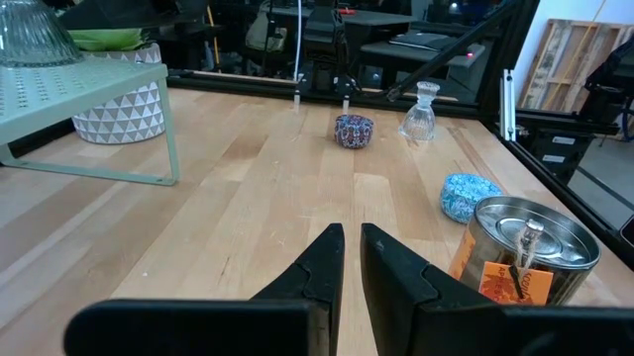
[request] width of the small purple patterned holder @ (355, 127) less than 30 mm?
[reply] Nope.
[request] With the white patterned pot @ (124, 122) as the destination, does the wooden pallet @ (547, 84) travel closer to the camera or farther from the camera?
[reply] closer
[request] in this photo, which way does the wooden pallet have to slide to end up at the white patterned pot @ (124, 122): right or left?
[reply] left
[request] Someone wants to drag the white patterned pot @ (124, 122) to the small purple patterned holder @ (355, 127). Do they drag it right or left in the picture?
[reply] right
[request] Does the wooden pallet have to move farther from or closer to the camera to get to the small purple patterned holder @ (355, 127)?
[reply] closer
